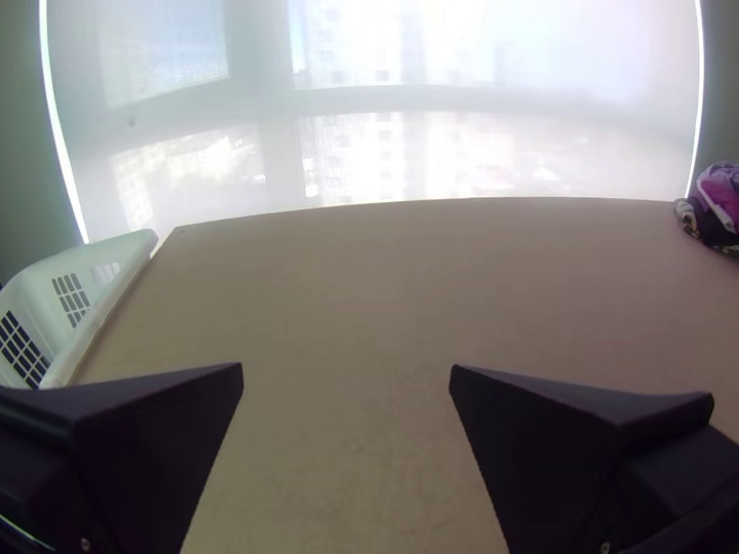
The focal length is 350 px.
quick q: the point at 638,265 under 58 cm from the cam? yes
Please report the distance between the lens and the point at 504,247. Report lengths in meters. Looks like 0.433 m.
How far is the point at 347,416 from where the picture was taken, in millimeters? Estimated at 233 mm.
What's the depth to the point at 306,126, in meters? Roughly 0.682 m from the viewpoint.
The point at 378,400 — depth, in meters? 0.245 m, roughly.
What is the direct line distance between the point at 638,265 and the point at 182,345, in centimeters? ~56.9 cm
